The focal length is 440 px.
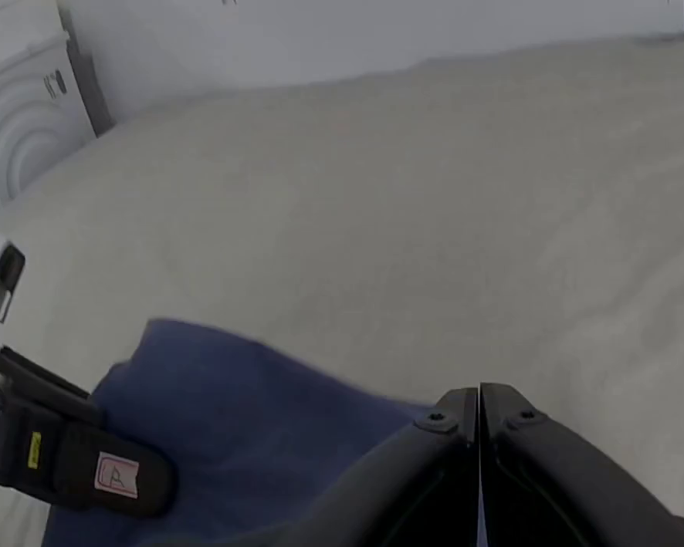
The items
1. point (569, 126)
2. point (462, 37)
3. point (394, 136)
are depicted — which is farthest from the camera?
point (462, 37)

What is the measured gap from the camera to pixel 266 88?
113.9 cm

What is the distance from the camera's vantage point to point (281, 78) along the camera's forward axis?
1.149 meters

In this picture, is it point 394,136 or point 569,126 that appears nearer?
point 569,126

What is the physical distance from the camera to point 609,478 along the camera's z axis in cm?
6.0

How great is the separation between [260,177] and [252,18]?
2.380ft

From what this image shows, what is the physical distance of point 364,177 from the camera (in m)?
0.516

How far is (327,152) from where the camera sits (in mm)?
606

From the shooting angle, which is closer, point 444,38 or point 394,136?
point 394,136

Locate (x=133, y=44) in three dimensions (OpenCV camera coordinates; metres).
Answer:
(-0.723, -0.670, 1.218)

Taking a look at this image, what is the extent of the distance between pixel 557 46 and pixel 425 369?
0.876 metres

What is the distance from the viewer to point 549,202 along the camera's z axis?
1.245ft

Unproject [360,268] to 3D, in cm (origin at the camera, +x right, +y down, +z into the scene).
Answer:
(1.6, -0.5, 38.9)

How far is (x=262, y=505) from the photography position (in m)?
0.240

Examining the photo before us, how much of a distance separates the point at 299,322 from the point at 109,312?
0.778ft

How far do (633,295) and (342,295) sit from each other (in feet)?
0.756

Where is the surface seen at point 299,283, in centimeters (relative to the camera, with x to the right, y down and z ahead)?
(-3.9, 0.9, 39.8)

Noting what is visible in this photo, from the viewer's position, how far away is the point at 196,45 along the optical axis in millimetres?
1158

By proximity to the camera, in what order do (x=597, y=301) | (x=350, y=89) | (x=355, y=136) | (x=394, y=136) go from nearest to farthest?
1. (x=597, y=301)
2. (x=394, y=136)
3. (x=355, y=136)
4. (x=350, y=89)

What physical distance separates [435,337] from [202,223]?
346mm

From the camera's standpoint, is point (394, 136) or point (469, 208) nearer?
point (469, 208)

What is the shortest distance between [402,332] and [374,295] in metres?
0.049

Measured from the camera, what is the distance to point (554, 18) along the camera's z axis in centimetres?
82.6
